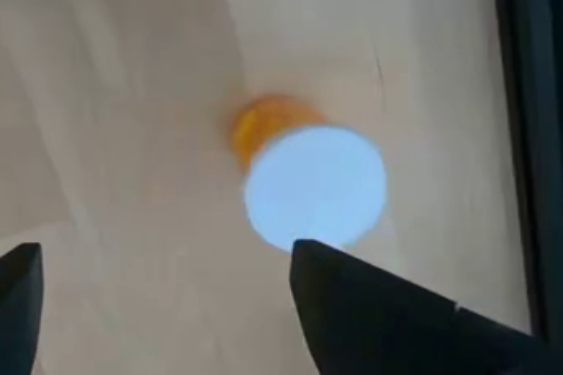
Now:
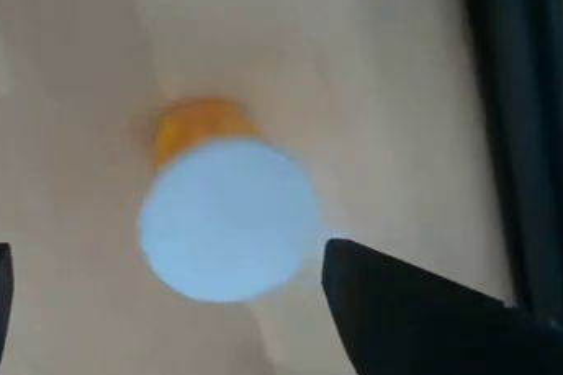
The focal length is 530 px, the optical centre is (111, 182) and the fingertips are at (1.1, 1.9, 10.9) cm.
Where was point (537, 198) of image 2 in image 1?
[553, 213]
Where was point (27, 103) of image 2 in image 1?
[132, 94]
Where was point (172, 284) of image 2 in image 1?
[269, 242]
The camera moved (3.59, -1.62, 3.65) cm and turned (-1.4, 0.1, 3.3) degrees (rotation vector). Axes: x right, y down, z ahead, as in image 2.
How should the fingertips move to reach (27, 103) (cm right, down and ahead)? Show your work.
In image 1: (132, 94)
Lens distortion: small
Corrected for the turn = (132, 94) rotated by (1.4, -0.1, -3.3) degrees = (126, 80)
Parallax in x = 126 - 27 = 99 px
Pixels from centre = 126 - 111 = 15 px
Depth = (focal length · move right - pixels from centre · move ahead) / parallax = (530 · 3.59 - 15 · 3.65) / 99 = (1902.7 - 54.75) / 99 = 1847.95 / 99 = 18.7 cm
Right of the camera = (x - centre x) · depth / focal length = (27 - 111) · 18.7 / 530 = -3.0 cm
Down from the camera = (y - centre y) · depth / focal length = (103 - 182) · 18.7 / 530 = -2.8 cm
Offset = (right, down, depth) - fingertips = (-3.0, -2.8, 18.7) - (1.1, 1.9, 10.9) = (-4.1, -4.7, 7.8) cm
Between the fingers? no
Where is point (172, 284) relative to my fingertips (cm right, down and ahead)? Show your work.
In image 1: (269, 242)
Lens distortion: small
Corrected for the turn = (269, 242) rotated by (1.4, -0.1, -3.3) degrees = (270, 220)
Parallax in x = 270 - 172 = 98 px
Pixels from centre = 270 - 111 = 159 px
Depth = (focal length · move right - pixels from centre · move ahead) / parallax = (530 · 3.59 - 159 · 3.65) / 98 = (1902.7 - 580.35) / 98 = 1322.35 / 98 = 13.5 cm
Right of the camera = (x - centre x) · depth / focal length = (172 - 111) · 13.5 / 530 = 1.6 cm
Down from the camera = (y - centre y) · depth / focal length = (284 - 182) · 13.5 / 530 = 2.6 cm
Offset = (right, down, depth) - fingertips = (1.6, 2.6, 13.5) - (1.1, 1.9, 10.9) = (0.5, 0.7, 2.6) cm
Between the fingers? no
